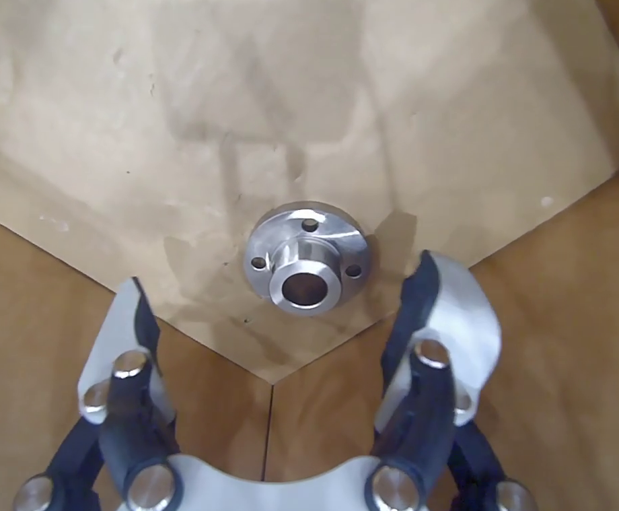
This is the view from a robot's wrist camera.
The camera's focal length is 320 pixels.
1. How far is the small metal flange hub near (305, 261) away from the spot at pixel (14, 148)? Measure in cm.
12.8
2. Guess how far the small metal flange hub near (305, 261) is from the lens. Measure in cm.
12.4
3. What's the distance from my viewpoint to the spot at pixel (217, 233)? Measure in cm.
14.1
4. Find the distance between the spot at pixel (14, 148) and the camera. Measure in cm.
11.9
